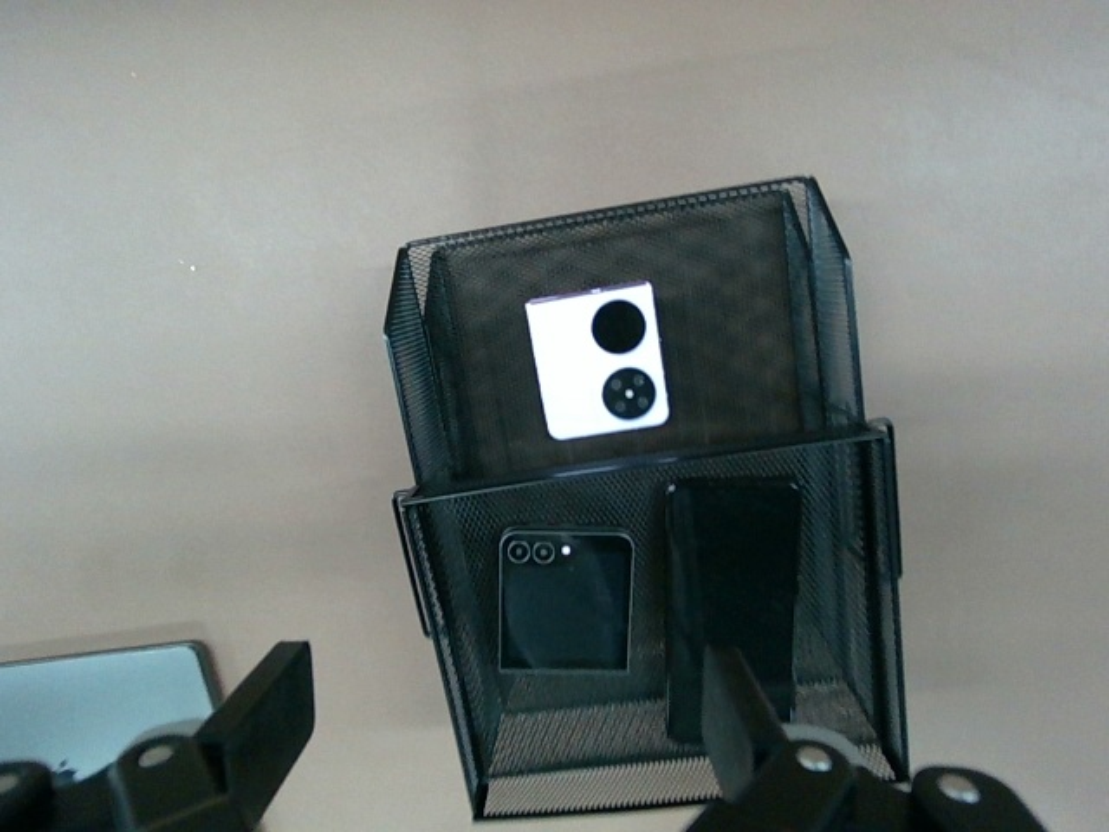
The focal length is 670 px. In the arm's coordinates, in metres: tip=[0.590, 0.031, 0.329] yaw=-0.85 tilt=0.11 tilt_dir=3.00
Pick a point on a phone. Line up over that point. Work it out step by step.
Phone: at (733, 529)
Where the gripper would land: (562, 473)
Error right in the picture ≈ 0.089 m
Error up in the picture ≈ -0.035 m
Picture right, in the arm's axes = (cos(yaw), sin(yaw)) = (cos(-0.85), sin(-0.85)) = (0.660, -0.751)
Picture up, in the arm's axes = (-sin(yaw), cos(yaw)) = (0.751, 0.660)
Move = error right × picture right + error up × picture up = 0.089 × (0.660, -0.751) + (-0.035) × (0.751, 0.660) = (0.032, -0.090) m
Target = tip + move = (0.590, 0.031) + (0.032, -0.090) = (0.622, -0.059) m
Length of the move = √(0.032² + (-0.090)²) = 0.096 m
Lined up already (within 0.02 m)? 0.096 ≥ 0.02, so no
